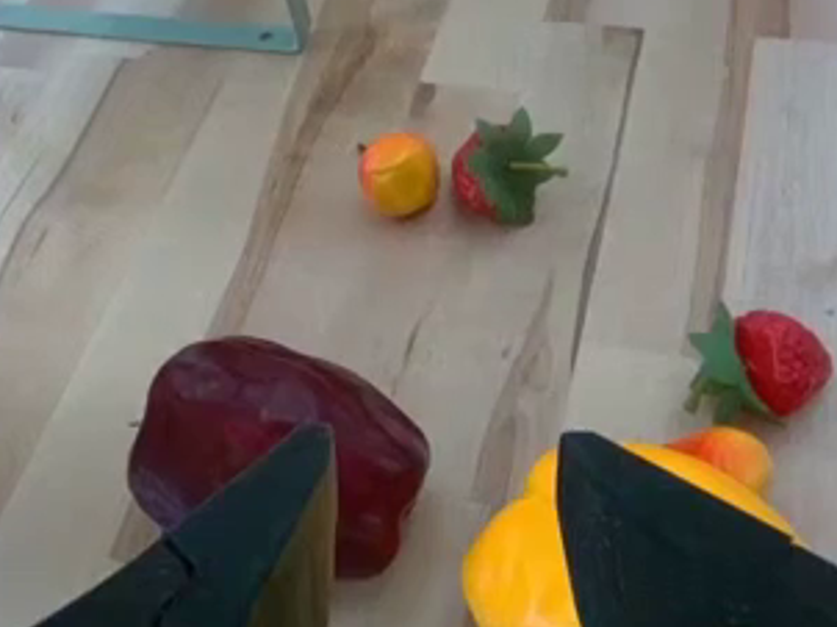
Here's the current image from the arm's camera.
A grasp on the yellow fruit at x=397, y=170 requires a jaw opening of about 2.9 cm.
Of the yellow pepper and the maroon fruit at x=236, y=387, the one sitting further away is the maroon fruit.
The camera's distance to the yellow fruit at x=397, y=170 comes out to 32.6 cm.
